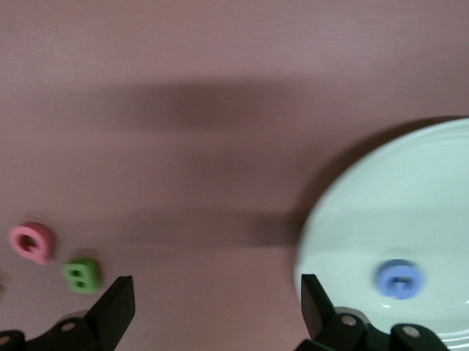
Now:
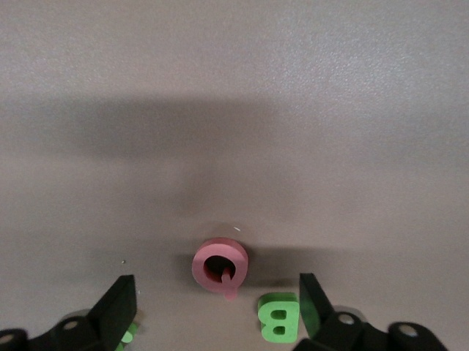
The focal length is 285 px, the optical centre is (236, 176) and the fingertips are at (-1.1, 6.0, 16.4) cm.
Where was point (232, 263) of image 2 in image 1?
[33, 239]
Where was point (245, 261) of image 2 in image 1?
[43, 239]
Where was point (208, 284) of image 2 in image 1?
[21, 252]
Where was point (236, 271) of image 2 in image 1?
[39, 245]
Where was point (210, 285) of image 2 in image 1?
[23, 253]
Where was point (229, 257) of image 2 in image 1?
[30, 235]
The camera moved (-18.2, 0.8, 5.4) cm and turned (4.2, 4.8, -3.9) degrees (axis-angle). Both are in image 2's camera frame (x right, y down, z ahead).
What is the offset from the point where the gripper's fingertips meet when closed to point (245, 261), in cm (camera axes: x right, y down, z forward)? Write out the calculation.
In image 1: (43, 239)
Lens distortion: small
Corrected for the turn = (43, 239) rotated by (-4.2, -4.8, 3.9) degrees = (-3, 251)
Parallax in x = -3 − 245 = -248 px
Pixels from centre = -3 − 236 = -239 px
Depth = (focal length × move right − pixels from centre × move ahead) / parallax = (285 × (-18.2) − (-239) × 5.4) / (-248) = (-5187 − (-1290.6)) / (-248) = -3896.4 / (-248) = 15.7 cm
Right of the camera = (x − centre x) × depth / focal length = (245 − 236) × 15.7 / 285 = 0.5 cm
Down from the camera = (y − centre y) × depth / focal length = (261 − 176) × 15.7 / 285 = 4.7 cm
Offset = (right, down, depth) − fingertips = (0.5, 4.7, 15.7) − (-1.1, 6.0, 16.4) = (1.6, -1.3, -0.7) cm
Between the fingers? maybe
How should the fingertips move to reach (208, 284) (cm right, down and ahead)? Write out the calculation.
In image 1: (21, 252)
Lens distortion: small
Corrected for the turn = (21, 252) rotated by (-4.2, -4.8, 3.9) degrees = (-31, 264)
Parallax in x = -31 − 208 = -239 px
Pixels from centre = -31 − 236 = -267 px
Depth = (focal length × move right − pixels from centre × move ahead) / parallax = (285 × (-18.2) − (-267) × 5.4) / (-239) = (-5187 − (-1441.8)) / (-239) = -3745.2 / (-239) = 15.7 cm
Right of the camera = (x − centre x) × depth / focal length = (208 − 236) × 15.7 / 285 = -1.5 cm
Down from the camera = (y − centre y) × depth / focal length = (284 − 176) × 15.7 / 285 = 5.9 cm
Offset = (right, down, depth) − fingertips = (-1.5, 5.9, 15.7) − (-1.1, 6.0, 16.4) = (-0.4, -0.1, -0.7) cm
Between the fingers? yes
